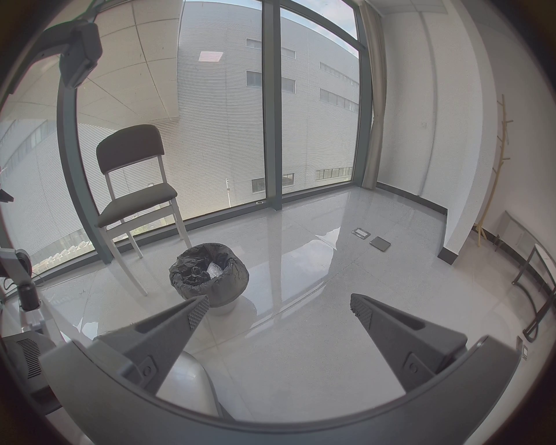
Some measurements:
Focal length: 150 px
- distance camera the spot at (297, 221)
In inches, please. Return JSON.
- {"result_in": 47.9}
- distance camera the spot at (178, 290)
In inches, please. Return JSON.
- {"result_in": 15.9}
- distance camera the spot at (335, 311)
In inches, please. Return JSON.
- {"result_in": 22.1}
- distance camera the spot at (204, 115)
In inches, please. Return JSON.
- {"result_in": 34.4}
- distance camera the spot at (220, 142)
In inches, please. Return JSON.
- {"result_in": 40.2}
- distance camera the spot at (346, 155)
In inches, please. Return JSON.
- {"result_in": 73.6}
